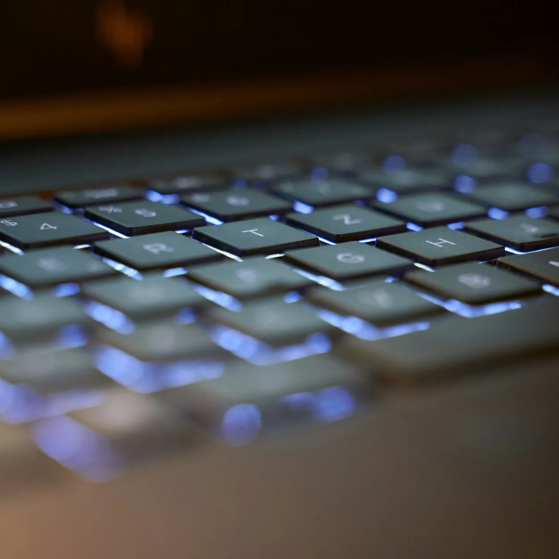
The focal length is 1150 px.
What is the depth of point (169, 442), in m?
0.120
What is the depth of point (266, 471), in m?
0.120
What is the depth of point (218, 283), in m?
0.157
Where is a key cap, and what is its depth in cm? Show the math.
Pixel: (271, 395)
Opposite edges: (160, 397), (365, 384)
Size in pixels = sqrt((365 - 160)**2 + (397 - 384)**2) = 205 px
Real size ~ 2.3 cm
Depth = focal length * real size / size in pixels = 1150 * 2.3 / 205 = 12.9 cm
